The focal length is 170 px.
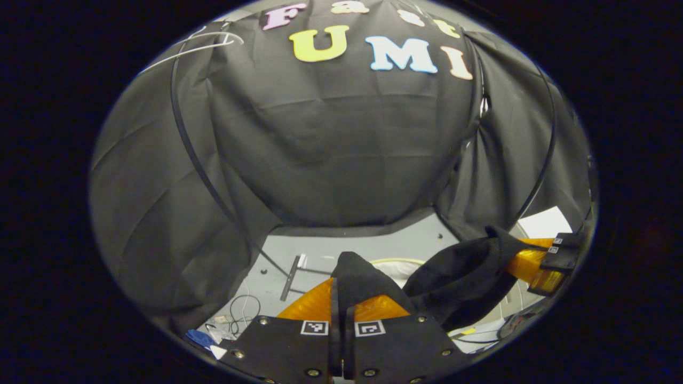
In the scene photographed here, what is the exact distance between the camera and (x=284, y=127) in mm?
750

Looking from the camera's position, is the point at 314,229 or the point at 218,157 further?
the point at 314,229

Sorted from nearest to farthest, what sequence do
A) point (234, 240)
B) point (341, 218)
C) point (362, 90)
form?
1. point (362, 90)
2. point (234, 240)
3. point (341, 218)

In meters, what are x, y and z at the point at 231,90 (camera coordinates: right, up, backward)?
(-0.572, 0.612, -0.587)

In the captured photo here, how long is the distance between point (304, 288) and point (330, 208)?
0.57 meters

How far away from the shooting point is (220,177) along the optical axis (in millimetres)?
745

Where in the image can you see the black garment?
(459, 277)

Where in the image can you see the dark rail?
(187,138)

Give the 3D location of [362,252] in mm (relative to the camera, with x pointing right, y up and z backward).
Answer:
(126, -401, -979)

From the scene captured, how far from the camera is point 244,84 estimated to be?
0.58 metres

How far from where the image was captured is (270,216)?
111.2 cm

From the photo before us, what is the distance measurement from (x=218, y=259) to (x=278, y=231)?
0.51m

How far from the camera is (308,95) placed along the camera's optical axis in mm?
661

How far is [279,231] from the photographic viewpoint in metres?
1.17

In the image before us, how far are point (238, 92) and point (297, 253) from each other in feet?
3.71

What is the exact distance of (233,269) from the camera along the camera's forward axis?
0.83 m

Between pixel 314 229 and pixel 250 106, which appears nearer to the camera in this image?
pixel 250 106

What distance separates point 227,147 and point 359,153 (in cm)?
73.9

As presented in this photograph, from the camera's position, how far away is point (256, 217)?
100.3 cm
